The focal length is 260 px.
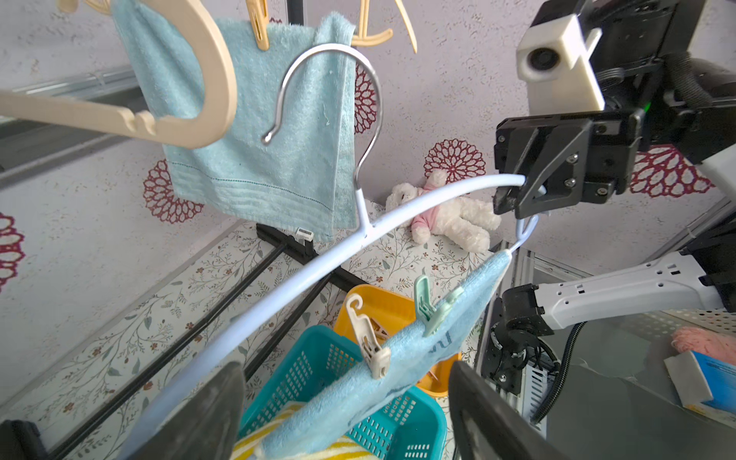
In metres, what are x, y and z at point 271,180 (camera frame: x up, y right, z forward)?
(0.074, -0.132, 0.430)

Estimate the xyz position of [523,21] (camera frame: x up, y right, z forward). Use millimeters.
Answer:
(384, 344, 509)

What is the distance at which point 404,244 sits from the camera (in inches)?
29.65

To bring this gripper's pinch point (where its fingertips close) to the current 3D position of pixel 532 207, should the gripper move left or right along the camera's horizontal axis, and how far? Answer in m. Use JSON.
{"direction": "right", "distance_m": 0.144}

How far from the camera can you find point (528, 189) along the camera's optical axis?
0.640 feet

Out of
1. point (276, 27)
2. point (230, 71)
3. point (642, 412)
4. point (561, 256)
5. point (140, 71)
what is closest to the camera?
point (230, 71)

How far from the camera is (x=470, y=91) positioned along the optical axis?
618mm

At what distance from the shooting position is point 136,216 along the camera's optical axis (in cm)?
56.8

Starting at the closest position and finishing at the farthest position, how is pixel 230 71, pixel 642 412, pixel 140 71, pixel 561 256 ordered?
pixel 230 71 < pixel 140 71 < pixel 642 412 < pixel 561 256

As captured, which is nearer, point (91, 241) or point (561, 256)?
point (91, 241)

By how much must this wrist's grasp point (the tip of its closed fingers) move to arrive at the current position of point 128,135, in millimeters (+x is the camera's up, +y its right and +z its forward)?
(106, -141, 69)

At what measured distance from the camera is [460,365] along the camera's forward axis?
0.279ft

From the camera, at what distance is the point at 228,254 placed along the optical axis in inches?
27.68

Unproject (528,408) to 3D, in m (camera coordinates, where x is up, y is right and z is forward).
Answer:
(-0.320, 0.337, 0.486)

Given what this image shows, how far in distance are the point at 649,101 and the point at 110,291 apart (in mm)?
896

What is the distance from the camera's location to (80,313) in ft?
1.829

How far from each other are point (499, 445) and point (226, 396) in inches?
2.87

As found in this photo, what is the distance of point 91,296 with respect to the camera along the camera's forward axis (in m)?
0.561

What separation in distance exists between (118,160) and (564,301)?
0.846m

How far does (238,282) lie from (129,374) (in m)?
0.251

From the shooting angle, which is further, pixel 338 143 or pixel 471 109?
pixel 471 109

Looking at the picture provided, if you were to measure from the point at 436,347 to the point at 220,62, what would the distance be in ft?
0.898

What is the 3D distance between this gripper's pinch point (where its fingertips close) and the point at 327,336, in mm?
390

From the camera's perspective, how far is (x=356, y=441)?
0.442m

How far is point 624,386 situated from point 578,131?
64.2 centimetres

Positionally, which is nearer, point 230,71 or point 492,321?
point 230,71

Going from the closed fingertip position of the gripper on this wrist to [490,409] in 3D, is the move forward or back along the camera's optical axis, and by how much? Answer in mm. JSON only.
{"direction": "back", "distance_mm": 29}
